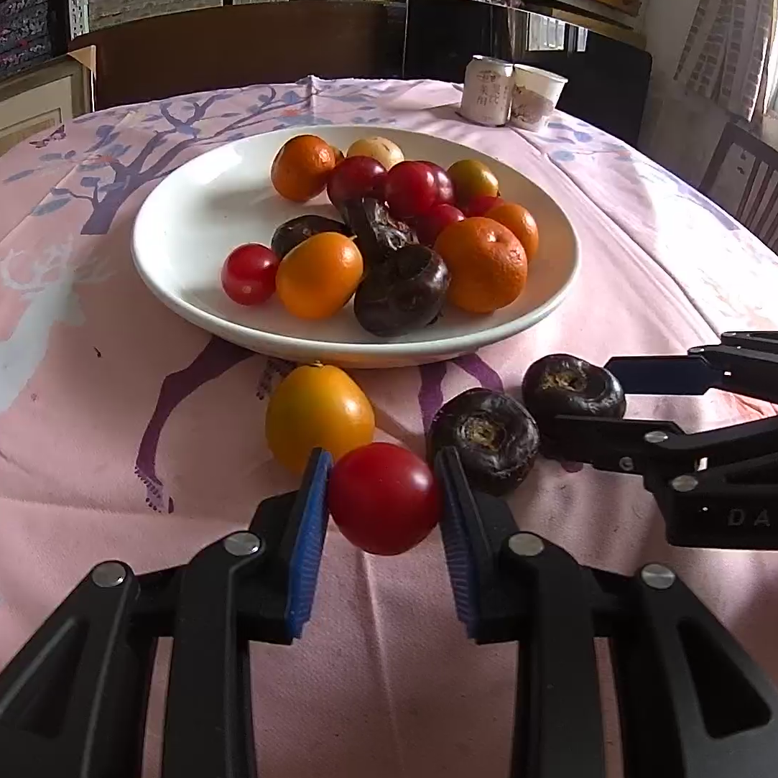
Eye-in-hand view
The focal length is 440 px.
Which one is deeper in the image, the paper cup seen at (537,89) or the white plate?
The paper cup
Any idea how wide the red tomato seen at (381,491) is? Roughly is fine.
0.03 metres
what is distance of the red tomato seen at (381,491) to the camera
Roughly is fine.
0.10 metres
